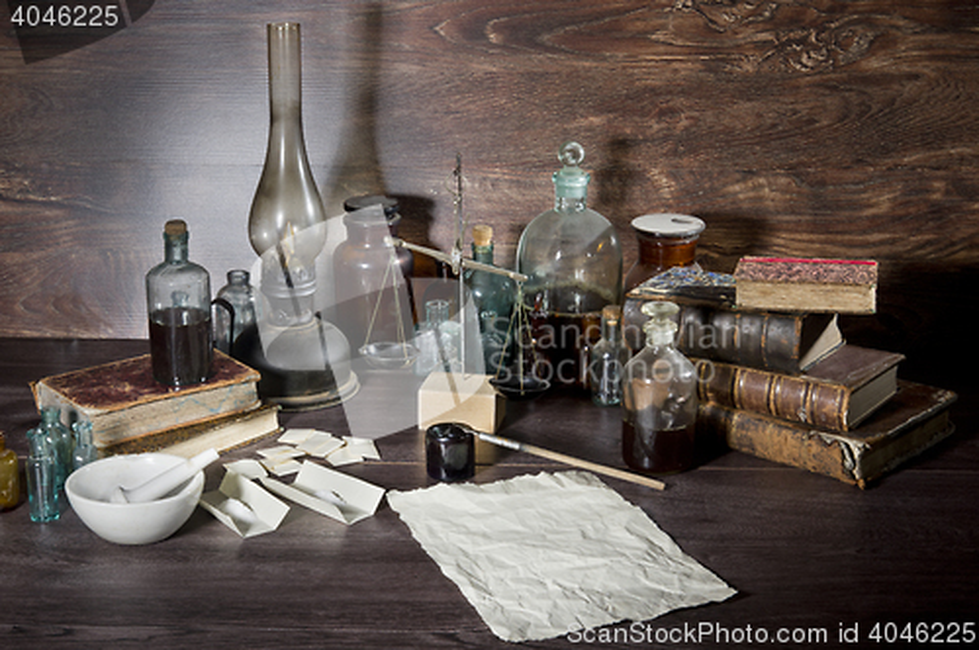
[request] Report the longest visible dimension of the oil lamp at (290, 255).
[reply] 0.39 m
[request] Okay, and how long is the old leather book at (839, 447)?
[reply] 0.23 m
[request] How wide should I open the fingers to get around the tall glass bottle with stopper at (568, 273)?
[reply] 0.11 m
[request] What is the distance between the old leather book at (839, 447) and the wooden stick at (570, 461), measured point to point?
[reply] 0.23 m
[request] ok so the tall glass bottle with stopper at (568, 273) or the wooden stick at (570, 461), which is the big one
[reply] the tall glass bottle with stopper
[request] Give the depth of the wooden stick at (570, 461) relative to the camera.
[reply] 1.30 m
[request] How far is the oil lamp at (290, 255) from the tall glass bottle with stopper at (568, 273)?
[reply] 0.29 m
